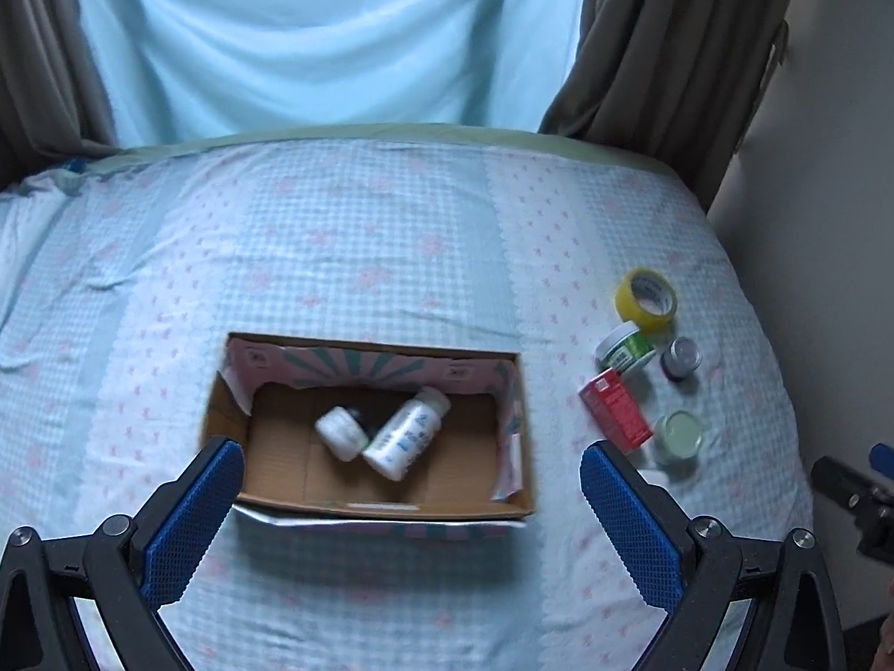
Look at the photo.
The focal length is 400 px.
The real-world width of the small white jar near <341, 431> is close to 4.1 centimetres.
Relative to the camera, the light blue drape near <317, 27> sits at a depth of 72.1 centimetres.
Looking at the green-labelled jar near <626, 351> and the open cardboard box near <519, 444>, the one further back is the green-labelled jar.
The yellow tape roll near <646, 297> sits 54.6 centimetres from the camera.
